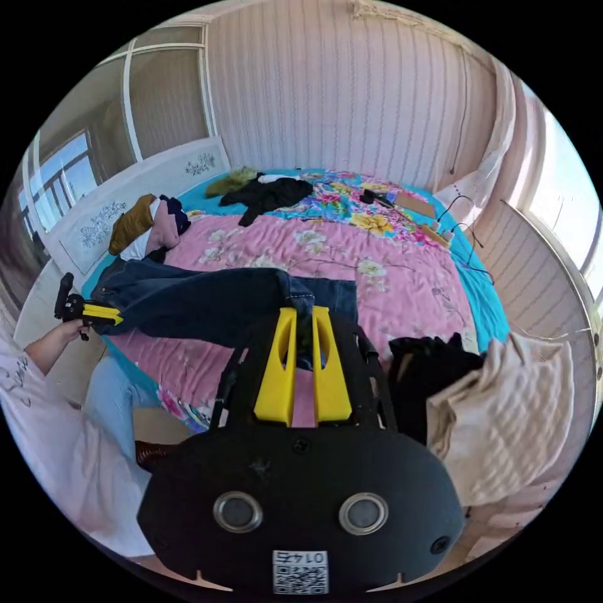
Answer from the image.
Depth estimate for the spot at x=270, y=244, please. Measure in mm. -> 640 millimeters
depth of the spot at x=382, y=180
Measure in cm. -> 118.6 centimeters
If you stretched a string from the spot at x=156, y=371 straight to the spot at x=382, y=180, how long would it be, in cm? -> 186.3 centimeters
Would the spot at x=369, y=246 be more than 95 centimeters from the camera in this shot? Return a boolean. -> false
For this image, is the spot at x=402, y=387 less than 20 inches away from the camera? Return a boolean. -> true
